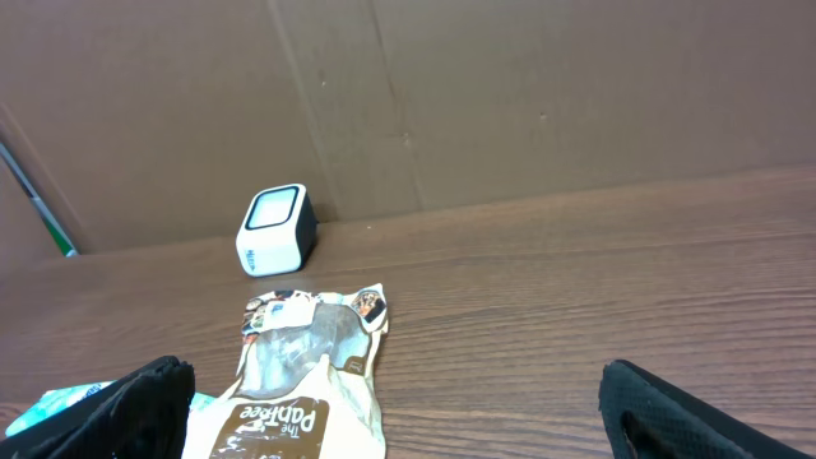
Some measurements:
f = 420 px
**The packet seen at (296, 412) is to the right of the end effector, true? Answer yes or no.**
No

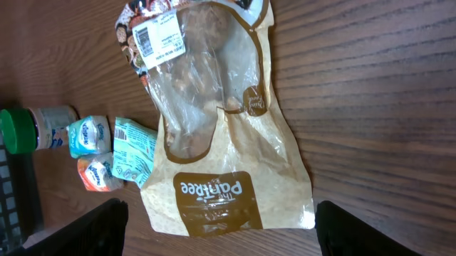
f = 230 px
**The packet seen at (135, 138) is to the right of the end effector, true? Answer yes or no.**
No

